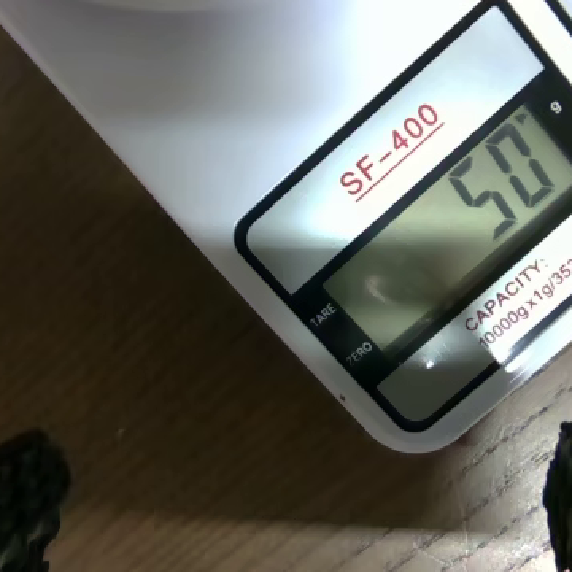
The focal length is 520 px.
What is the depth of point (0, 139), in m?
0.12
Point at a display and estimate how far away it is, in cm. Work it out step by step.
Pixel: (459, 229)
Edge pixels: (356, 323), (555, 143)
Size in pixels = sqrt((555 - 356)^2 + (323 - 143)^2) = 268 px
Actual size ≈ 5.2 cm
Depth = focal length * actual size / size in pixels = 520 * 5.2 / 268 = 10.1 cm
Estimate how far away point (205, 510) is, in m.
0.12
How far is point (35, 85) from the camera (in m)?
0.12
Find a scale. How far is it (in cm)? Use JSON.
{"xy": [436, 167], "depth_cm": 9.9}
